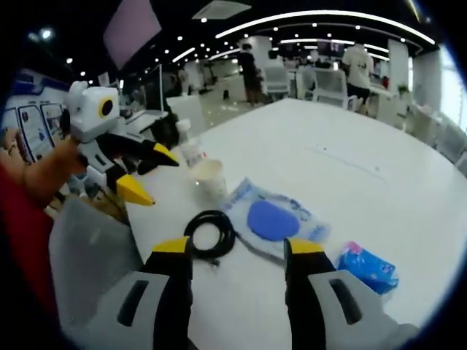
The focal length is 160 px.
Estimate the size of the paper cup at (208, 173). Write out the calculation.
Real size ≈ 9.5 cm
Edges: (198, 162), (226, 193)
Size in the image = √((226 − 198)² + (193 − 162)²) = 42 px
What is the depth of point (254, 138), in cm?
58.0
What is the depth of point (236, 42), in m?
3.938
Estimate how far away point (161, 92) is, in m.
0.566
